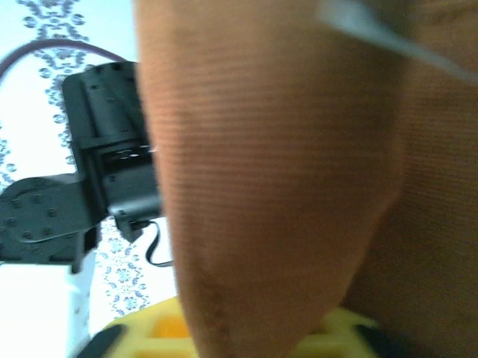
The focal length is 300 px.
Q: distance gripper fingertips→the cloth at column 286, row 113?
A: Approximately 63 millimetres.
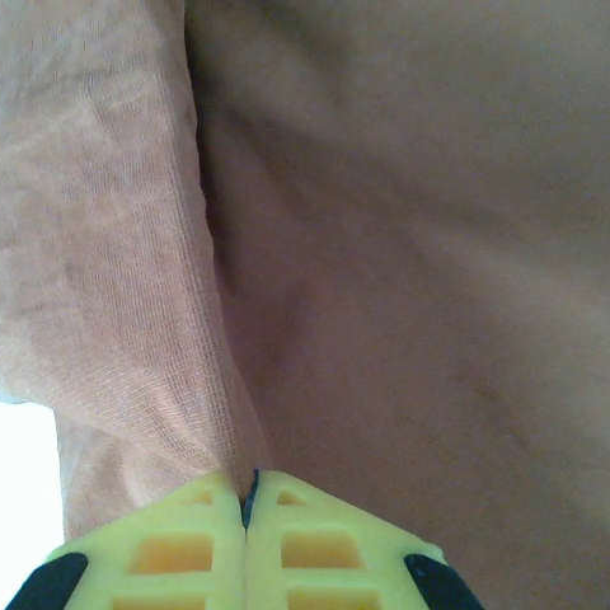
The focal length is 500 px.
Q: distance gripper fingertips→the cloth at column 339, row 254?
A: Approximately 89 millimetres.
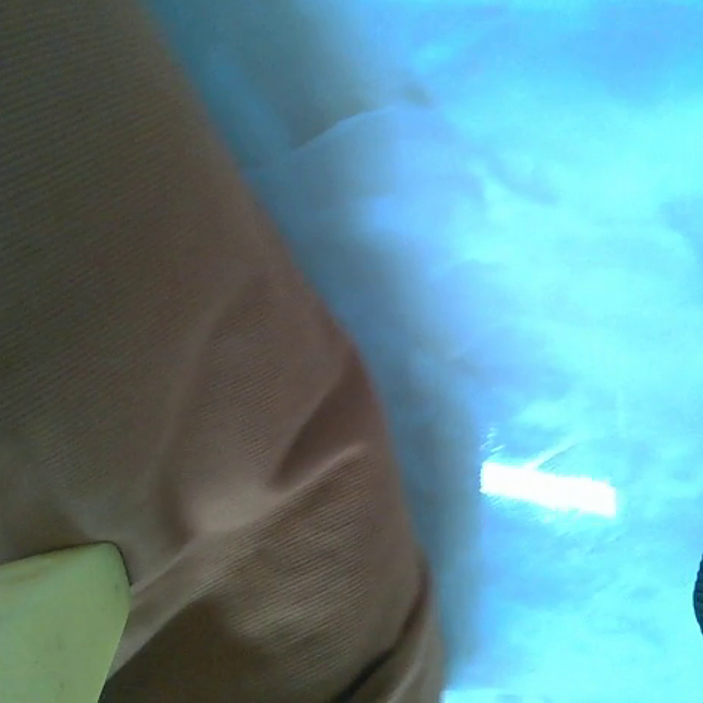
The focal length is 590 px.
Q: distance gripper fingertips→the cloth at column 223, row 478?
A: Approximately 38 millimetres.
